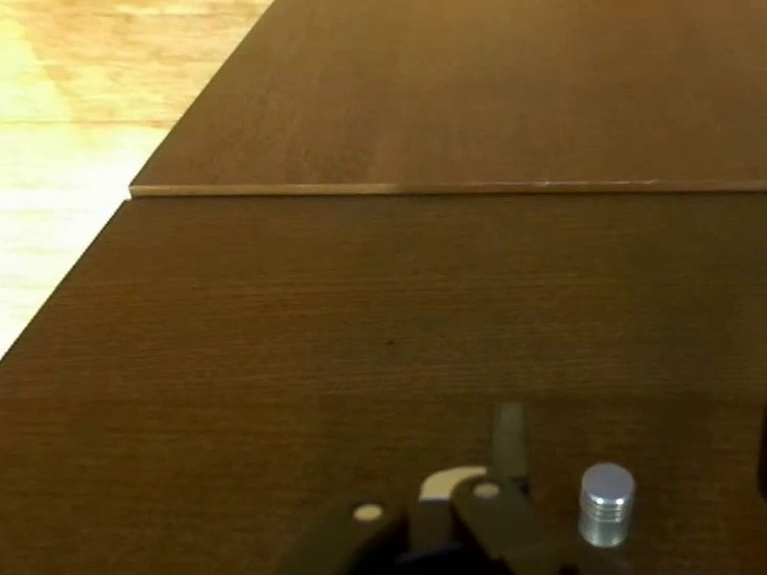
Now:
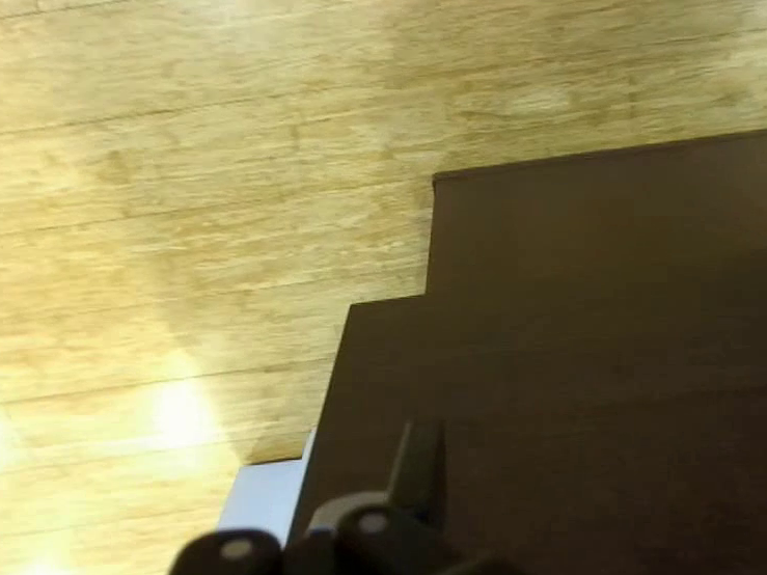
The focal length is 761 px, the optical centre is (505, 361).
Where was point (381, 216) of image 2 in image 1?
out of view
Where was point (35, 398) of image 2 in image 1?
out of view
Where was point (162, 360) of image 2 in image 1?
[27, 95]
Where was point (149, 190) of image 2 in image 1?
out of view
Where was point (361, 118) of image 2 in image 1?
out of view
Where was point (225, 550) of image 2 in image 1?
on the gripper
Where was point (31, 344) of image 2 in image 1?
out of view
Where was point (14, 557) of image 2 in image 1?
out of view
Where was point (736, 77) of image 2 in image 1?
out of view
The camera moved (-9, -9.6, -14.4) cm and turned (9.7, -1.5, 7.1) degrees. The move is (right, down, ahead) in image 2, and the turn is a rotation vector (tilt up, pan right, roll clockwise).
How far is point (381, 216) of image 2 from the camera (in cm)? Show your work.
In image 1: out of view, so can't triangulate
Depth: about 111.3 cm
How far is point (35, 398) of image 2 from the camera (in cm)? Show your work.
In image 1: out of view, so can't triangulate
Depth: about 123.2 cm
